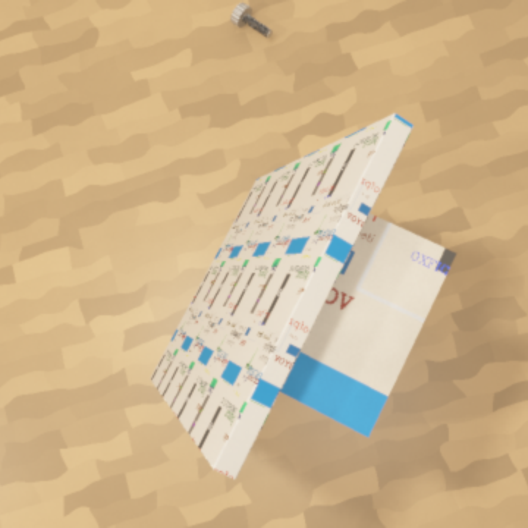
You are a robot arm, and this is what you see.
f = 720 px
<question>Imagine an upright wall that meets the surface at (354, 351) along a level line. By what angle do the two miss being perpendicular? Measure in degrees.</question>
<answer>~0 deg.</answer>
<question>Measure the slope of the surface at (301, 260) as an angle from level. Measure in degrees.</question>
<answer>~64 deg.</answer>
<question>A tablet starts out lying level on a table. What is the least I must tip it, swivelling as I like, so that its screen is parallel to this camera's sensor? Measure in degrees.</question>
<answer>~15 deg.</answer>
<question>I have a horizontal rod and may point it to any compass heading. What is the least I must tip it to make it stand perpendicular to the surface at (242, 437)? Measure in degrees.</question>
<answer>~64 deg.</answer>
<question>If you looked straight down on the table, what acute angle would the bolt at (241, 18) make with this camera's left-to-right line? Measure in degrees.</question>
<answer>~38 deg.</answer>
